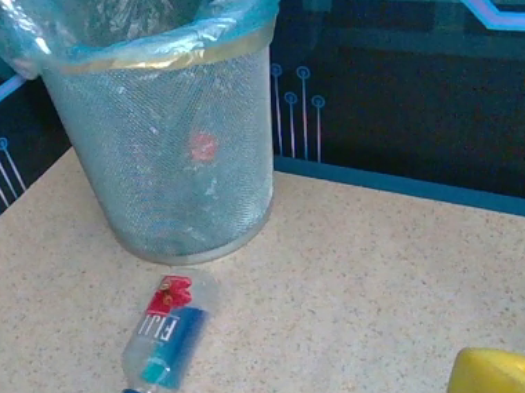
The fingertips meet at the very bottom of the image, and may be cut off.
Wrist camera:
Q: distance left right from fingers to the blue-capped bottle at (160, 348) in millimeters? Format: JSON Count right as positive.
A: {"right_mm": -35}
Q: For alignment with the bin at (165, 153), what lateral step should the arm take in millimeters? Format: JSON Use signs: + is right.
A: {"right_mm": -35}
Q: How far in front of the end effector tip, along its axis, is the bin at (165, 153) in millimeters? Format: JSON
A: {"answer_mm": 407}
